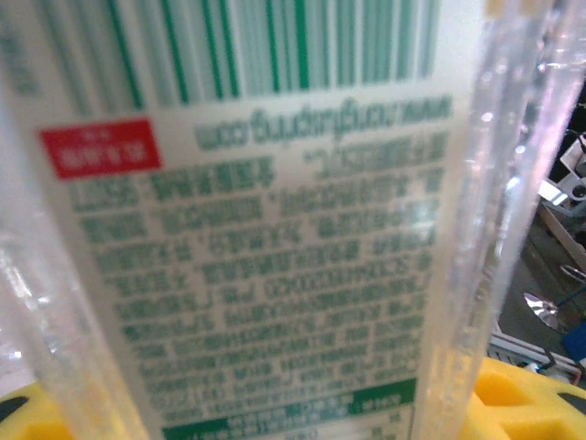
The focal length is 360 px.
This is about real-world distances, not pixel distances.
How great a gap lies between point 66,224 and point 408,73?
4.8 centimetres

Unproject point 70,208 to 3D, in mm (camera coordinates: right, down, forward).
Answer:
(-28, -2, 46)

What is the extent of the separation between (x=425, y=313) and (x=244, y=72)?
0.147ft

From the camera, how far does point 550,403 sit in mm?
62

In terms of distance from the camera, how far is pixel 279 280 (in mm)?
51

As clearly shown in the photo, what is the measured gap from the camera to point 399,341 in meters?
0.057

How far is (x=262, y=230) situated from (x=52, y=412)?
1.98 inches

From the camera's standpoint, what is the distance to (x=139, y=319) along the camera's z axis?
0.168 ft

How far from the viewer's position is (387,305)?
0.179 feet

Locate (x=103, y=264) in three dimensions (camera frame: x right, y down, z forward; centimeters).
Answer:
(-2.5, 0.6, 4.9)

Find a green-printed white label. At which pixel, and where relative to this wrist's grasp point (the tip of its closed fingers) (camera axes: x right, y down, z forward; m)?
(276,229), offset (-0.002, -0.034, -0.044)

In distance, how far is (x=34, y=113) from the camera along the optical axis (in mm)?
42

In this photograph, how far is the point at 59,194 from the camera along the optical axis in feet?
0.150

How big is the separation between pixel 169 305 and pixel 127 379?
1.5 cm

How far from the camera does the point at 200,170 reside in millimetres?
45
